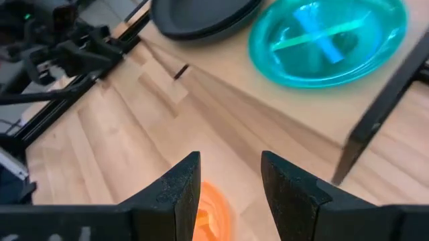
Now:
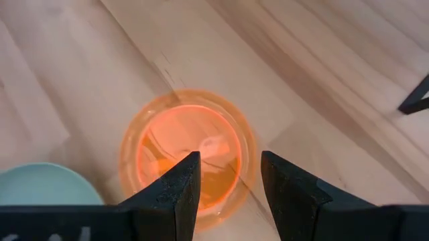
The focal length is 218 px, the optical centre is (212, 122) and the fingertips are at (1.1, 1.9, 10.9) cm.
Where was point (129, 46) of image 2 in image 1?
[153, 151]
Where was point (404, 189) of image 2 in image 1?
out of view
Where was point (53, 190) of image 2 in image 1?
out of view
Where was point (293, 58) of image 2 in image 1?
[255, 150]
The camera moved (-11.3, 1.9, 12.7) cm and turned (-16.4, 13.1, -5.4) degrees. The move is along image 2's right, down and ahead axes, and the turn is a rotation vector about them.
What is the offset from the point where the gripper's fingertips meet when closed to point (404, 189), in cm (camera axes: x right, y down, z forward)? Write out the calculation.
In image 1: out of view, so can't triangulate
Depth by eye: about 21.9 cm
Right of the camera: about 19.6 cm
Down from the camera: about 6.8 cm
From the fingertips = (right, down, depth) - fingertips = (19.6, 6.8, 21.9) - (1.1, 1.9, 10.9) = (18.5, 4.9, 11.0) cm
Between the fingers? no
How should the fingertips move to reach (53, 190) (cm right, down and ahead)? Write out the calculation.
In image 1: out of view, so can't triangulate
Depth by eye: about 24.7 cm
Right of the camera: about -18.2 cm
Down from the camera: about 7.9 cm
From the fingertips = (right, down, depth) - fingertips = (-18.2, 7.9, 24.7) - (1.1, 1.9, 10.9) = (-19.3, 6.0, 13.8) cm
Between the fingers? no
